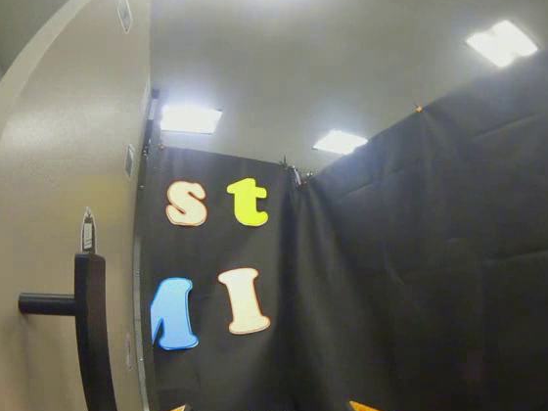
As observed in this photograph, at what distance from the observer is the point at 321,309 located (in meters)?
1.122

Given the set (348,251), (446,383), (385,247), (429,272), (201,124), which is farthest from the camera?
(201,124)

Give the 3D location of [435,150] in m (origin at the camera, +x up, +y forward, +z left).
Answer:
(0.217, 0.862, -0.493)

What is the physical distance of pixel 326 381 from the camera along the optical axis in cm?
93.8

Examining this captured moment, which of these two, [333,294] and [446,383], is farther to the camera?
[333,294]

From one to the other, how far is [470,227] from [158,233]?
1.072 m

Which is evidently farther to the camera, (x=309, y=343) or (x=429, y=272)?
(x=309, y=343)

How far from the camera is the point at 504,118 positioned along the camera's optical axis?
65.4cm

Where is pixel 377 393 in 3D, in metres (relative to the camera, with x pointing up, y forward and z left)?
(-0.681, 0.803, -0.355)

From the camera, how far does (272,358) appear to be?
40.84 inches

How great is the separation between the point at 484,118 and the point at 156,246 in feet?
3.994

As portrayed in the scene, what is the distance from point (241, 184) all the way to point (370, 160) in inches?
24.33

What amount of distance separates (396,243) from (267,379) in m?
0.731

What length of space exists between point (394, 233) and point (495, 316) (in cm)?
45.3

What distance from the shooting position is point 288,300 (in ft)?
3.976

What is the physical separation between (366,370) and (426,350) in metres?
0.264

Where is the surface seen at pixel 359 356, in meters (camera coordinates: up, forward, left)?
(-0.582, 0.932, -0.309)

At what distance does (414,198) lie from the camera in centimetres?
91.3

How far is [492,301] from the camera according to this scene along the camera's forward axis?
1.945 feet

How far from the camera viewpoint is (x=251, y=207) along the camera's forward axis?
4.633 feet

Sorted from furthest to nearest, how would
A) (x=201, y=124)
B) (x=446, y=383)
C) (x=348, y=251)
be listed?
(x=201, y=124) > (x=348, y=251) > (x=446, y=383)

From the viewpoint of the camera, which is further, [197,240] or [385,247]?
[197,240]

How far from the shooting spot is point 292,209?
59.22 inches
